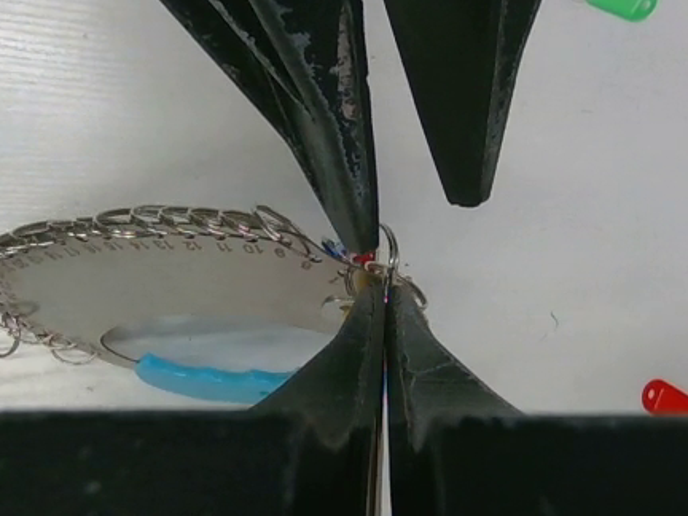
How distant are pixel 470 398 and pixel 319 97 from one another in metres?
0.053

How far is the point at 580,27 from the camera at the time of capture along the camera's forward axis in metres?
0.341

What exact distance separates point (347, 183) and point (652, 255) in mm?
314

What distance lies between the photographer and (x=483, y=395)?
0.272ft

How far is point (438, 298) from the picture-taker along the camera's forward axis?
1.068 feet

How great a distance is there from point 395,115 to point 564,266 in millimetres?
132

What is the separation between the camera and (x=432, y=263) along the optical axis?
1.060ft

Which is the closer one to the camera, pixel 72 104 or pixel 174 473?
pixel 174 473

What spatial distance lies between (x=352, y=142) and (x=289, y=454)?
8.3cm

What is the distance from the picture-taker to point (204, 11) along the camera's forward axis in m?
0.128

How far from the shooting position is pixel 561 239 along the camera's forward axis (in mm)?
347

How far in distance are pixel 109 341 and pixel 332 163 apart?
0.194 metres

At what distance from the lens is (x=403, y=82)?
311 mm

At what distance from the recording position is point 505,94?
117mm

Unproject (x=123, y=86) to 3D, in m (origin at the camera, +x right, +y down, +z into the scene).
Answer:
(-0.095, -0.074, 0.273)

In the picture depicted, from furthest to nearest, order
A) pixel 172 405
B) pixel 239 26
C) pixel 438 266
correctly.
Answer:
pixel 438 266 → pixel 172 405 → pixel 239 26

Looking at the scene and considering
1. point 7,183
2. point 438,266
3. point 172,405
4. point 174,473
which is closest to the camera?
point 174,473

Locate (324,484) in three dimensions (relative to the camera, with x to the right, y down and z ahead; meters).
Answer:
(-0.001, 0.017, 0.048)

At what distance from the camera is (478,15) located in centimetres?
10.4

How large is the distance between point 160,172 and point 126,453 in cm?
26.0

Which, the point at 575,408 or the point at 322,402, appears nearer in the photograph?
the point at 322,402

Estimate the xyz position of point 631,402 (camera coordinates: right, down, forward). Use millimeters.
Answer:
(176, 88, 371)

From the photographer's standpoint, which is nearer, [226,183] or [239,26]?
[239,26]
